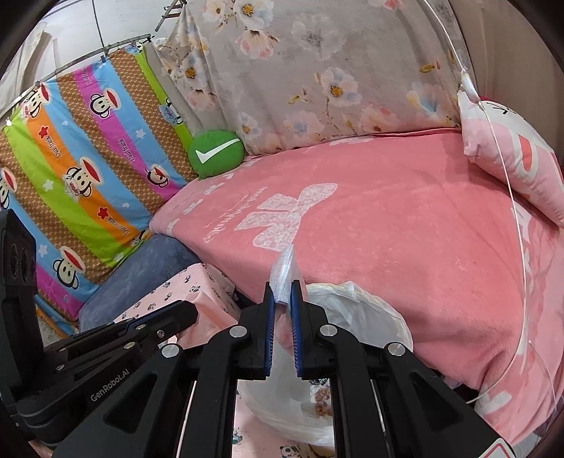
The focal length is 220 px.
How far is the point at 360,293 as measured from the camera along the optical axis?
311mm

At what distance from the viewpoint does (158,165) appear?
1065 millimetres

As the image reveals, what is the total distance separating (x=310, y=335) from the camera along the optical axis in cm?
7.9

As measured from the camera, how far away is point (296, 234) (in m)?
0.479

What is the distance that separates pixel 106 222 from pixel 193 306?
1.117 m

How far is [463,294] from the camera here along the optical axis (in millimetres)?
222

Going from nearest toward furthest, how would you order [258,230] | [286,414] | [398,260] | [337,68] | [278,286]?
[278,286]
[286,414]
[398,260]
[258,230]
[337,68]

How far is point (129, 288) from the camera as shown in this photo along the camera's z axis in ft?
2.376

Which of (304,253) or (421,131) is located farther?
(421,131)

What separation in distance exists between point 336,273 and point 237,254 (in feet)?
0.848

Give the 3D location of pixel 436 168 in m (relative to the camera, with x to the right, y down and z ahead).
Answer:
(0.390, -0.175, 0.439)

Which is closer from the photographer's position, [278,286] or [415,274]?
[278,286]

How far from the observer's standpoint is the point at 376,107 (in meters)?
0.658

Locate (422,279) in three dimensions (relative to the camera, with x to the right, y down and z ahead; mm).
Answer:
(206, 63, 273)

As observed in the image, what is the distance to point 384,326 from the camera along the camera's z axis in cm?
28.9

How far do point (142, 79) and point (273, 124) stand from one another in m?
0.885

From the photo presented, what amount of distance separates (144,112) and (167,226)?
0.708 m
